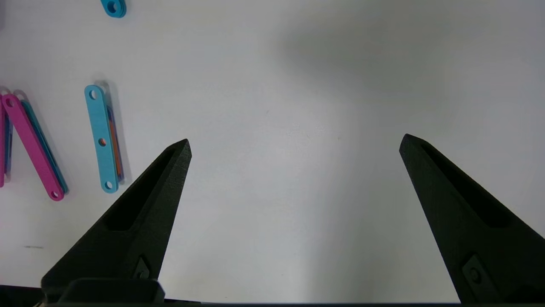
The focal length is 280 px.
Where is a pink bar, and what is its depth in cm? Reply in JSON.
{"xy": [12, 105], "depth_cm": 30.8}
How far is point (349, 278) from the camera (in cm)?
29.8
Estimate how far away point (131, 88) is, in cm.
28.2
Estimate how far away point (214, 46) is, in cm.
25.5
